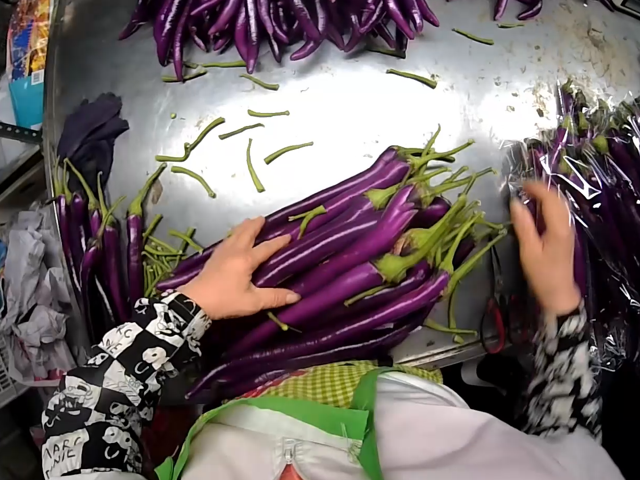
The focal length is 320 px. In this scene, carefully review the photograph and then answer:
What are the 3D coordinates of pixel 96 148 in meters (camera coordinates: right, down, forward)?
(-0.404, -0.169, 0.463)

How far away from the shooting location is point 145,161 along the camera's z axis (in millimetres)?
491

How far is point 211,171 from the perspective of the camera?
18.89 inches

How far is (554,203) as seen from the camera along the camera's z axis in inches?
11.38

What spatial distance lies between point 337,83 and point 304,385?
1.394 ft

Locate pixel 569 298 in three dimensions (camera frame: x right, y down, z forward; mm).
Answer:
(280, 64, 273)

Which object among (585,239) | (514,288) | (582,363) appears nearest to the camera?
(582,363)

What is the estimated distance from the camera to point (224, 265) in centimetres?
36.1

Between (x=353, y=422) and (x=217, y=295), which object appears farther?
(x=217, y=295)

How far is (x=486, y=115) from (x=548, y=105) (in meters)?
0.160

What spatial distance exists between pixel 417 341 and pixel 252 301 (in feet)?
0.953

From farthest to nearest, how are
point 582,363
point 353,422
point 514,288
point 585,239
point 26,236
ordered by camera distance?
point 26,236, point 514,288, point 585,239, point 582,363, point 353,422

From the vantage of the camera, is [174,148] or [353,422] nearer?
[353,422]

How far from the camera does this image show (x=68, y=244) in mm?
491

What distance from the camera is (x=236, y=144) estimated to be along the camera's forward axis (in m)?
0.475

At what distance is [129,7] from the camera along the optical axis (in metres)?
0.447

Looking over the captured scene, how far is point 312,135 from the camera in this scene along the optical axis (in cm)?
46.8

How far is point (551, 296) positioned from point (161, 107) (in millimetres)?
635

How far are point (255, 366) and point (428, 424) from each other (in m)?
0.262

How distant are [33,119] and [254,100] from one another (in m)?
0.688

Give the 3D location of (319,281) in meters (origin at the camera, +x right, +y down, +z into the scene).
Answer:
(0.000, 0.048, 0.369)

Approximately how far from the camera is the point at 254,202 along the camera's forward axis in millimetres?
479

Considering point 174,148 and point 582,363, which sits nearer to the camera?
point 582,363
